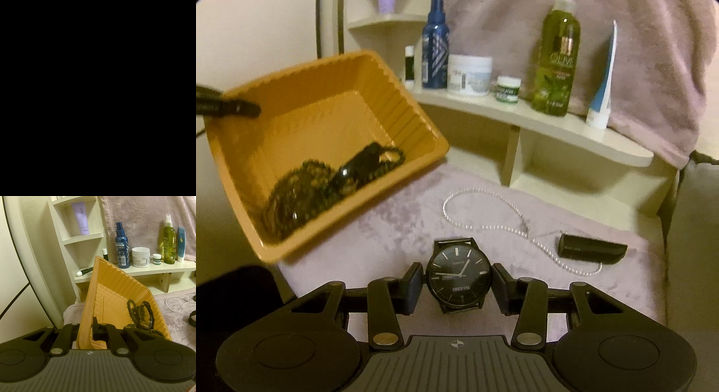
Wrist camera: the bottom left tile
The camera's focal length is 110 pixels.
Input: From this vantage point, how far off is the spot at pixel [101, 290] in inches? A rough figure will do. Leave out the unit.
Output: 11
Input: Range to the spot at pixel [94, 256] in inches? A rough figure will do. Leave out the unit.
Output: 16
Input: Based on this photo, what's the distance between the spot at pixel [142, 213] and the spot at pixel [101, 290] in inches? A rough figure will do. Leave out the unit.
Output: 12
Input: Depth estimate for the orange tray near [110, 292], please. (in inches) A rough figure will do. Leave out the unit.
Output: 12
